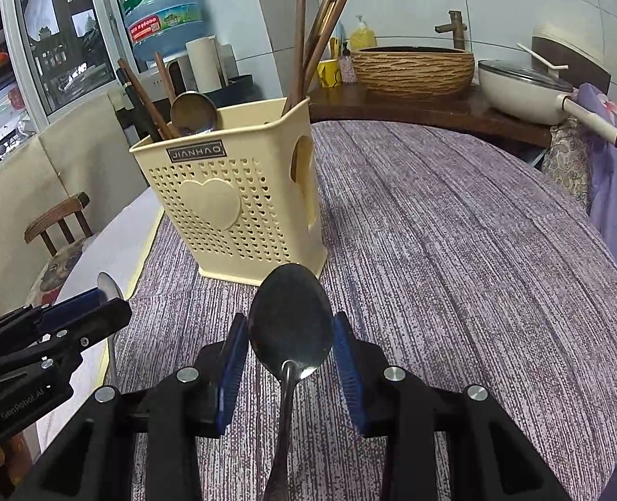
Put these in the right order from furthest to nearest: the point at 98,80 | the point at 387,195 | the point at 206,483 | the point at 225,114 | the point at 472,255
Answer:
the point at 98,80 > the point at 387,195 > the point at 472,255 > the point at 225,114 > the point at 206,483

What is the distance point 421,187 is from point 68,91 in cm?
112.5

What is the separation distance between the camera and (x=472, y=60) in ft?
1.837

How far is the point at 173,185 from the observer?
20.7 centimetres

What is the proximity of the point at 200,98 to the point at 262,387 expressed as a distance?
240mm

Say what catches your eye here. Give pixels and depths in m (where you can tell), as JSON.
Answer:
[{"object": "cream holder", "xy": [234, 198], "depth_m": 0.197}, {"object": "pan", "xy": [526, 91]}, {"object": "woven basin", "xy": [415, 68], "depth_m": 0.565}, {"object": "shiny dark steel spoon", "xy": [290, 323], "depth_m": 0.119}]

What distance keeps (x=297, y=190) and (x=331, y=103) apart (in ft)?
2.214

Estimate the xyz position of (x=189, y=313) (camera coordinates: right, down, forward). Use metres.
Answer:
(-0.115, 0.062, 0.256)

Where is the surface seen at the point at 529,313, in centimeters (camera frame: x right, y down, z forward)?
(19.5, 5.5, 19.0)

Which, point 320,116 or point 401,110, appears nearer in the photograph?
point 401,110

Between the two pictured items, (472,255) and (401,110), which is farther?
(401,110)

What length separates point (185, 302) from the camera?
0.268m

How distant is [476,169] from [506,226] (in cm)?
13.8

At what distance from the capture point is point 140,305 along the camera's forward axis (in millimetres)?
272

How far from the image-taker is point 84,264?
1.146 ft

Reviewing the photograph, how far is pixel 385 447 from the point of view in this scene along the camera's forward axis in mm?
147

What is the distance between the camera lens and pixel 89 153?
723 mm

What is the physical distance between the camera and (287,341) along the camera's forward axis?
117mm
